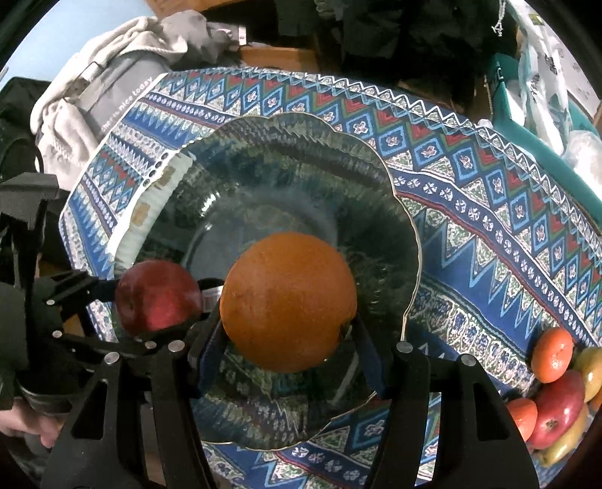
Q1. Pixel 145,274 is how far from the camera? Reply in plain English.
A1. The camera is 5.5 in from pixel 145,274.

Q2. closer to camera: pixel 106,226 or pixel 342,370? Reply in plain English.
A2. That's pixel 342,370.

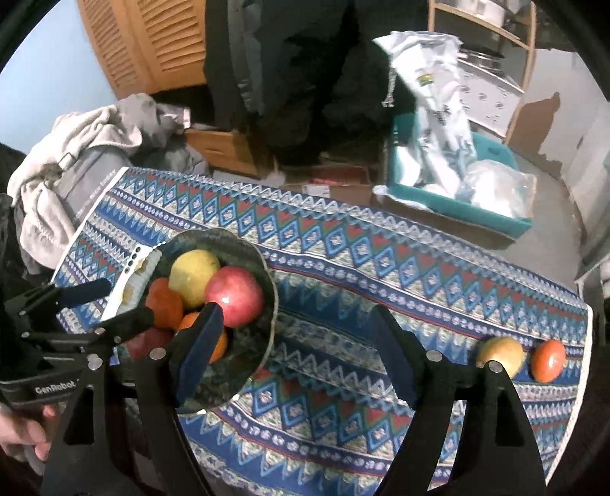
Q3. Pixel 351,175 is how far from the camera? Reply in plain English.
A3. The camera is 26.4 in from pixel 351,175.

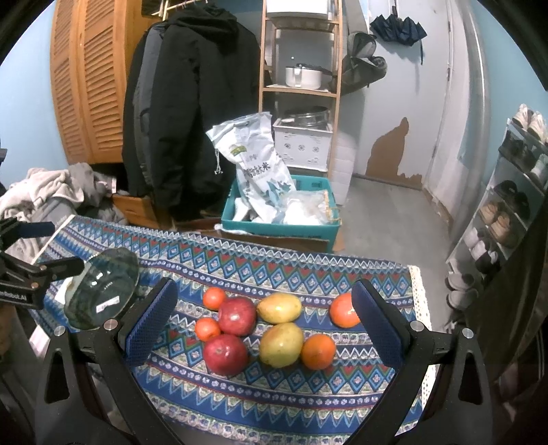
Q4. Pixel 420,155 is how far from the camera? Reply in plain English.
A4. The camera is 51.7 in from pixel 420,155.

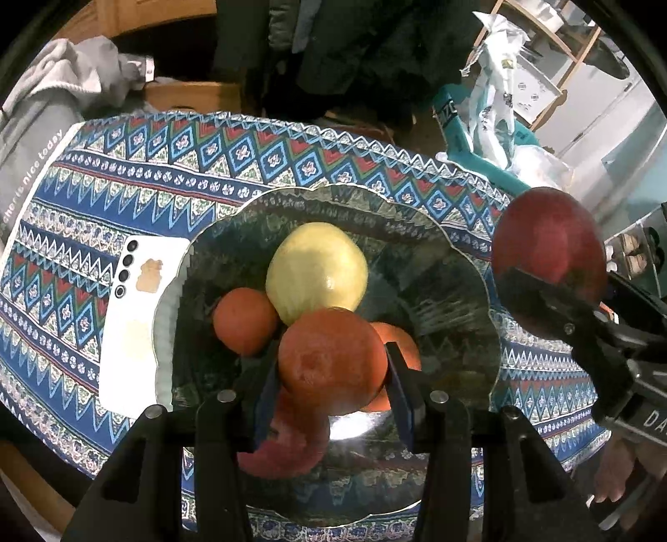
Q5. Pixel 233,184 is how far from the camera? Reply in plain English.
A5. The camera is 8.7 in from pixel 233,184.

